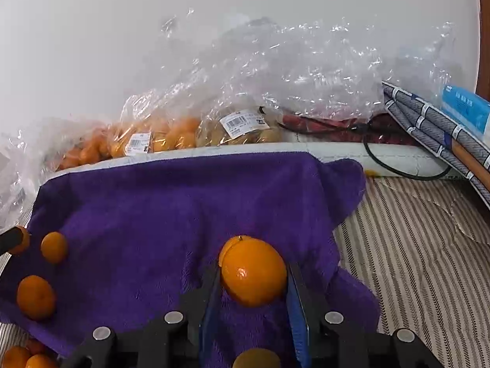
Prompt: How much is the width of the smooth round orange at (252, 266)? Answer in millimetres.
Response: About 30 millimetres

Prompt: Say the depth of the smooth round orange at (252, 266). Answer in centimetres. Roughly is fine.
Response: About 10 centimetres

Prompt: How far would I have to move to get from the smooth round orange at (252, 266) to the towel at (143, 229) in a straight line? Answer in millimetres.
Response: About 155 millimetres

